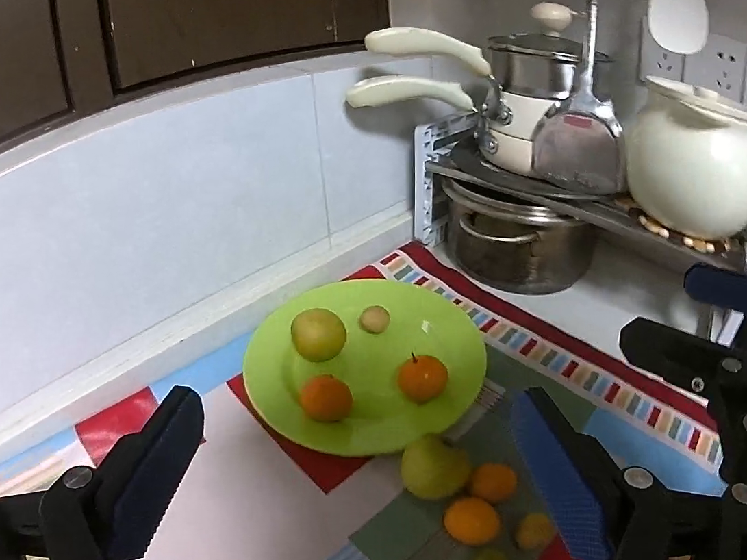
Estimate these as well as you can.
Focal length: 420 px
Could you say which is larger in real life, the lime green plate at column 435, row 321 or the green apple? lime green plate
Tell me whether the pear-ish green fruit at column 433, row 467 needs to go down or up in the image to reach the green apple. up
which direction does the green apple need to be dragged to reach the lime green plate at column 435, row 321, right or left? right
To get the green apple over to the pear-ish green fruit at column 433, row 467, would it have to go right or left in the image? right
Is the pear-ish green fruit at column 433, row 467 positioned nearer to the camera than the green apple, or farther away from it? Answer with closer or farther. closer
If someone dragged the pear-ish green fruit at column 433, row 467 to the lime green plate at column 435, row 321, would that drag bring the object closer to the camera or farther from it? farther
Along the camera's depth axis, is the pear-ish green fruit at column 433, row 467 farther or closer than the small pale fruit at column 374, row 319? closer
